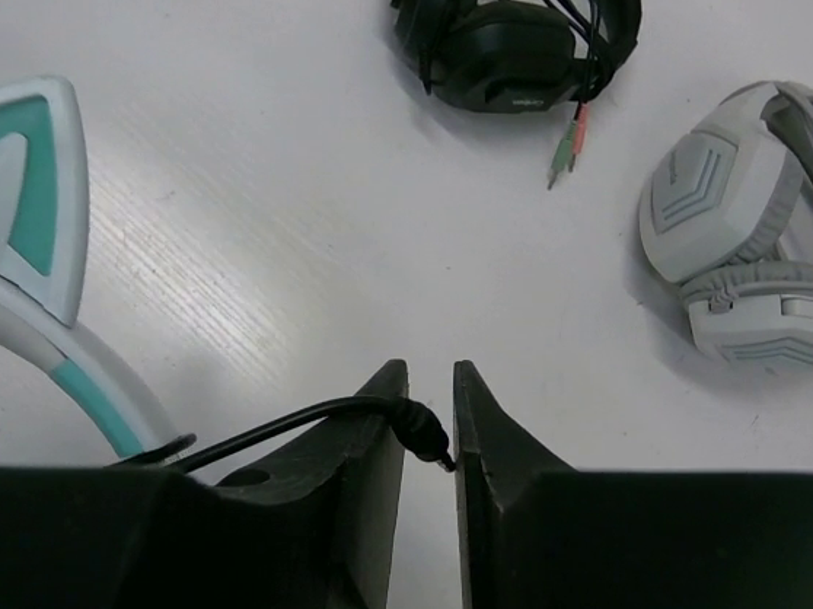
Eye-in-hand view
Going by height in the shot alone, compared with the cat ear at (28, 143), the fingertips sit lower.
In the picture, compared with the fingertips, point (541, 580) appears lower.
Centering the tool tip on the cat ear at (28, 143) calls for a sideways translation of 3 inches left.
